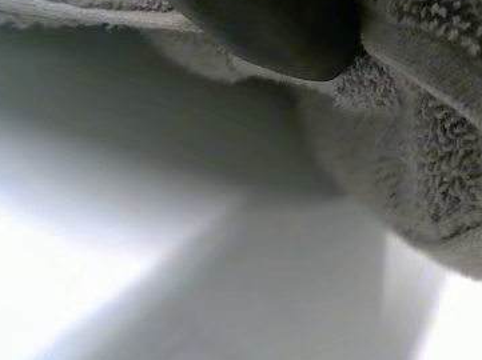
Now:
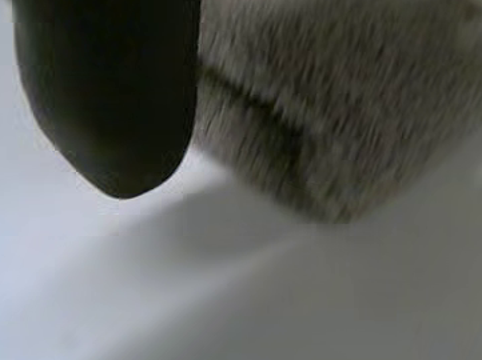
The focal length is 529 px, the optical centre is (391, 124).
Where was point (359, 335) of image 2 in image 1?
out of view
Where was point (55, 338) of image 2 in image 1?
out of view
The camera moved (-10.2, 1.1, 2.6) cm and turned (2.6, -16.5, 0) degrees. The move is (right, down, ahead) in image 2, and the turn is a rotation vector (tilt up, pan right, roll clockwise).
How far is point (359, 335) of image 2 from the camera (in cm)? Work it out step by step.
Same point in image 1: out of view, so can't triangulate
Estimated depth ≈ 11.8 cm
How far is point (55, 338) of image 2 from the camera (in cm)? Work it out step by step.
Same point in image 1: out of view, so can't triangulate
Estimated depth ≈ 10.1 cm
